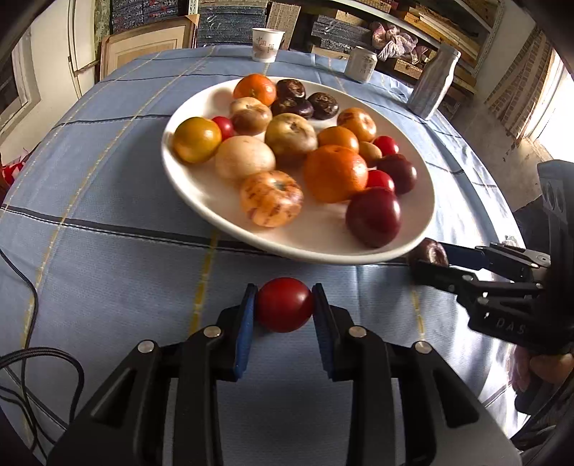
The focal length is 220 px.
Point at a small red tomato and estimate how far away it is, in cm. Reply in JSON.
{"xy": [283, 309], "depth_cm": 10.6}
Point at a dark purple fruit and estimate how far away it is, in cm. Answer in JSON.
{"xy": [429, 251], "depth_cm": 15.2}
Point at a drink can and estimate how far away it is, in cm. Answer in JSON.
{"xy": [362, 65], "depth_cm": 37.3}
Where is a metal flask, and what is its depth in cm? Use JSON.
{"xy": [434, 85], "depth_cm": 31.9}
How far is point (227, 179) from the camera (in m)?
0.148
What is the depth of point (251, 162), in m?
0.144
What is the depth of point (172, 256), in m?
0.136
